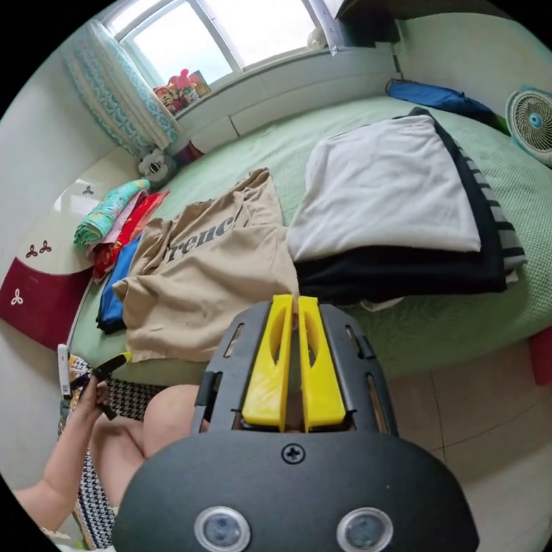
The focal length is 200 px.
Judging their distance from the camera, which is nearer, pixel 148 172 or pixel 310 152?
pixel 310 152

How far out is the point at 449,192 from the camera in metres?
0.17

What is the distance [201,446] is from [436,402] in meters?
0.73

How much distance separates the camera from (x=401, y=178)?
0.674 feet

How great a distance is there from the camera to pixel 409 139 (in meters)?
0.23

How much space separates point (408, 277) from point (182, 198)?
1.04 metres

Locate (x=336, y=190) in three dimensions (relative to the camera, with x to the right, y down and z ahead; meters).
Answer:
(0.082, -0.122, 0.259)

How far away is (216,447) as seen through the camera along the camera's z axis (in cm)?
4.1

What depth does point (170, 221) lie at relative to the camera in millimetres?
615

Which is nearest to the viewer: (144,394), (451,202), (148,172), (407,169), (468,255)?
(468,255)

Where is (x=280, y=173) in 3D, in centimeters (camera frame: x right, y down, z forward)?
(0.6, -30.6, 55.5)

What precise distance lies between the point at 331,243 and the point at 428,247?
0.353 feet

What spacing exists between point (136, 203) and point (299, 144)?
1031 mm

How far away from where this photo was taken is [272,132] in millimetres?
1043

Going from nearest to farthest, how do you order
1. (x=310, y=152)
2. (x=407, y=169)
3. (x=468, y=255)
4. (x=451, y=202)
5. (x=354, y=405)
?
(x=354, y=405)
(x=468, y=255)
(x=451, y=202)
(x=407, y=169)
(x=310, y=152)

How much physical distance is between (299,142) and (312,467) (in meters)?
0.89

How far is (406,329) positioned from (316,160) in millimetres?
309

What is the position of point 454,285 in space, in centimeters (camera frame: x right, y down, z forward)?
(18.0, 0.4, 14.8)

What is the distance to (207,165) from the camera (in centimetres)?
116.4

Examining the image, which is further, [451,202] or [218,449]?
[451,202]

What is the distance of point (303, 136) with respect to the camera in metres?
0.74

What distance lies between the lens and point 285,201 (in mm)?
439

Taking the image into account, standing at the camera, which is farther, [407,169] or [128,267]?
[128,267]
